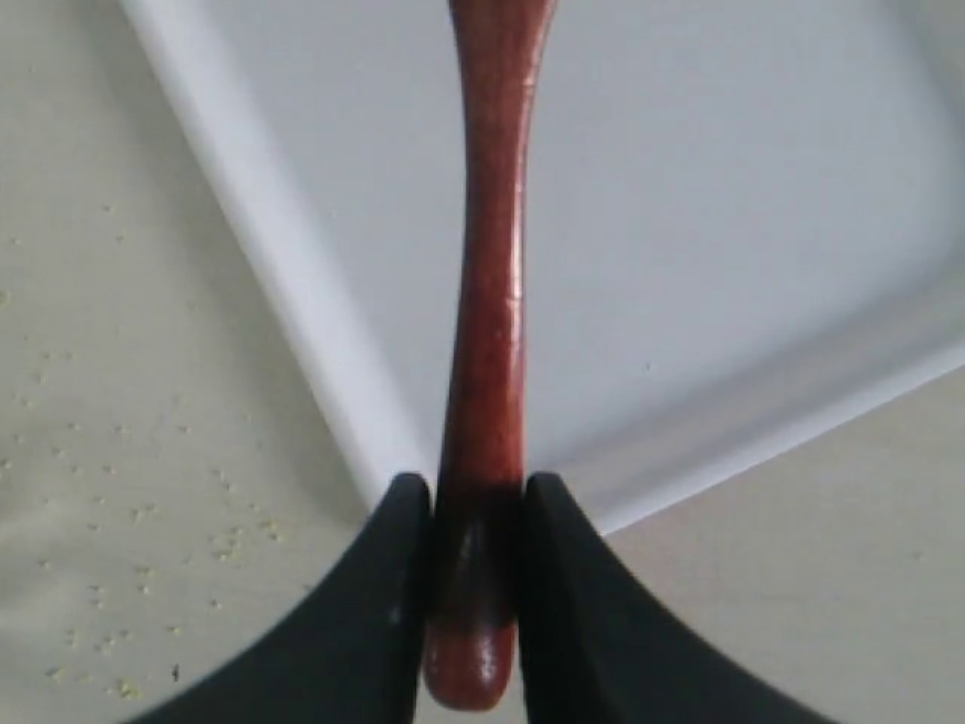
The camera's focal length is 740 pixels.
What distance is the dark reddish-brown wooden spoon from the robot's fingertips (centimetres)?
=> 7.5 centimeters
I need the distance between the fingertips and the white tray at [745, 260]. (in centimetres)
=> 11.1 centimeters
